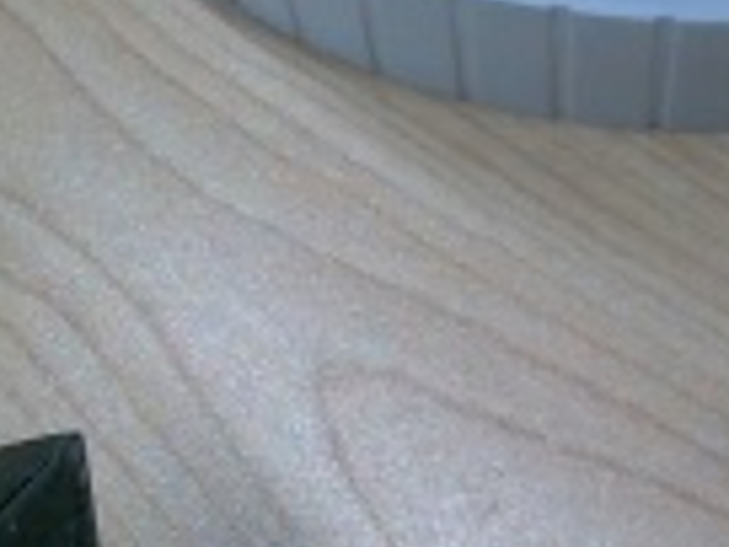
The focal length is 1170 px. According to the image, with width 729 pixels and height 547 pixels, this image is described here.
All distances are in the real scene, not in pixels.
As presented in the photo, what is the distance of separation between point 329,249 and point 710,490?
0.04m

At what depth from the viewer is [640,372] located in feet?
0.34

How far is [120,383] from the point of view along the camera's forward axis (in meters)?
0.11

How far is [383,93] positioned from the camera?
0.13 metres

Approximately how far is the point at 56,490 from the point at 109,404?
0.03 m

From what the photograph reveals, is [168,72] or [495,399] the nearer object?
[495,399]

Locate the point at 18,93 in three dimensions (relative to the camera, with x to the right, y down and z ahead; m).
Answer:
(-0.036, -0.019, 0.135)

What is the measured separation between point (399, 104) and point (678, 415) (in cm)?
4.6

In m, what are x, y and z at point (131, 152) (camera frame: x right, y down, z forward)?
(-0.023, -0.012, 0.128)

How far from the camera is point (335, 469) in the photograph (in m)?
0.10

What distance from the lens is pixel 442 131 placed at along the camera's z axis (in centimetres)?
12.3

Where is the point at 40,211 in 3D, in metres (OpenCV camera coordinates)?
(-0.032, -0.006, 0.125)

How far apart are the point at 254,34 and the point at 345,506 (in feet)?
0.19

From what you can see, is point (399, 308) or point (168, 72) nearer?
point (399, 308)

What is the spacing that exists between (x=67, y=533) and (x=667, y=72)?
7.0cm

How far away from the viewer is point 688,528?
0.10m

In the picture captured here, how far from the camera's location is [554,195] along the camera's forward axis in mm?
117

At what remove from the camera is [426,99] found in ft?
0.41

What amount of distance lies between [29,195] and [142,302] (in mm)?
19

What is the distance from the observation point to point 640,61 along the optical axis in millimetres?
113

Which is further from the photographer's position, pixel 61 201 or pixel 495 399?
pixel 61 201
